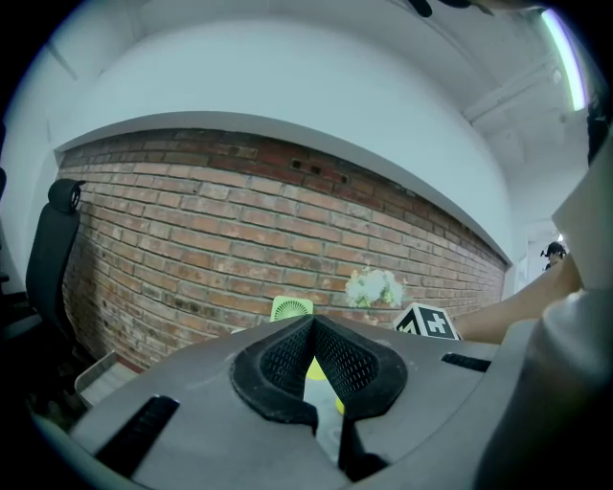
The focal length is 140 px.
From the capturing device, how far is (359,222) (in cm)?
54.9

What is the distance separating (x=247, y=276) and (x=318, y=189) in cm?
39.4

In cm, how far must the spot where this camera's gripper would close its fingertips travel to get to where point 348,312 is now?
48.1

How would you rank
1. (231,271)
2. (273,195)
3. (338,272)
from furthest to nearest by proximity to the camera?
(338,272) → (273,195) → (231,271)

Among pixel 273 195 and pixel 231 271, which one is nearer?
pixel 231 271

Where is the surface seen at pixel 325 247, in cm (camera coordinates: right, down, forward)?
(5.1, 1.0, 51.4)

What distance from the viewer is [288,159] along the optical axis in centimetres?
49.8

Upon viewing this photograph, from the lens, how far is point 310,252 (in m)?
0.502

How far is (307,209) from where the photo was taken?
50.7 centimetres

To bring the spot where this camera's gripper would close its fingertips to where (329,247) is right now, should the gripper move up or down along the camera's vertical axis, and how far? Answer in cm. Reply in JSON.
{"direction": "up", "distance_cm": 4.3}

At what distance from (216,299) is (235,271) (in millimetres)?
118

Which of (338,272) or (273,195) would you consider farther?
(338,272)

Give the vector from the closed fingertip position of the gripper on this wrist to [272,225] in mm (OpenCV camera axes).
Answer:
(-137, -118, 367)

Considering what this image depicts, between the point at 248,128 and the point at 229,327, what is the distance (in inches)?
27.36

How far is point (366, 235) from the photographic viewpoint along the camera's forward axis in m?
0.553

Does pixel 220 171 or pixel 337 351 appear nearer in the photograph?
pixel 337 351

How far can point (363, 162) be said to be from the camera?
0.486 m

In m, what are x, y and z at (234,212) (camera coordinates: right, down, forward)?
(-0.258, -0.107, 0.451)

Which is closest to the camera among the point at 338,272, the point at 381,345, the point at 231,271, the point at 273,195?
the point at 381,345

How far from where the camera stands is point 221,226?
0.440 m

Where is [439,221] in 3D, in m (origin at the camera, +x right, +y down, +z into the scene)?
(0.735, -0.132, 0.667)

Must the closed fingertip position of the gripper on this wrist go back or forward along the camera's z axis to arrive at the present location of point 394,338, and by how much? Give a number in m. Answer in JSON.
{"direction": "back", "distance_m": 0.043}

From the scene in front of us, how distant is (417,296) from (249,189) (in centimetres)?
87.9

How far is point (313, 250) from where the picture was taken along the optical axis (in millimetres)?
504

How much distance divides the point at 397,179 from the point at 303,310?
24.75 inches

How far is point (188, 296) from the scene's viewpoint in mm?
399

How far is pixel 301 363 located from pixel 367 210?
575mm
